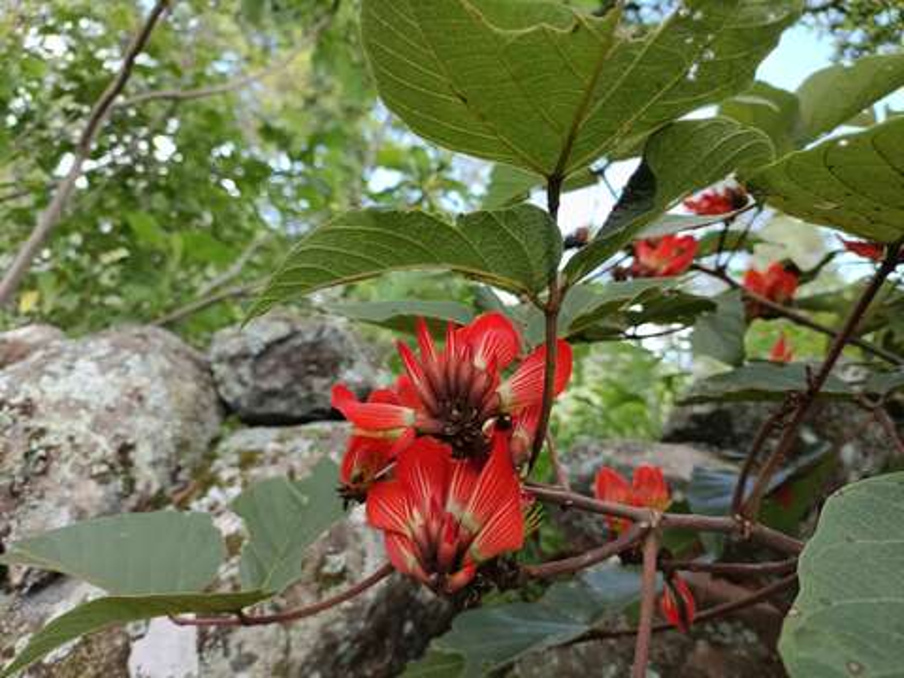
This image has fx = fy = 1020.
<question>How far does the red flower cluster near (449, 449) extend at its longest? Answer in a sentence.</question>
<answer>In the real world, the longest dimension of the red flower cluster near (449, 449) is about 10.3 cm.</answer>
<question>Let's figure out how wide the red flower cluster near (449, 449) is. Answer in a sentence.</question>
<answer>Measured across, the red flower cluster near (449, 449) comes to 7.3 cm.</answer>
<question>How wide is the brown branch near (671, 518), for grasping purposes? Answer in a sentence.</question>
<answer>The brown branch near (671, 518) is roughly 0.7 cm across.</answer>
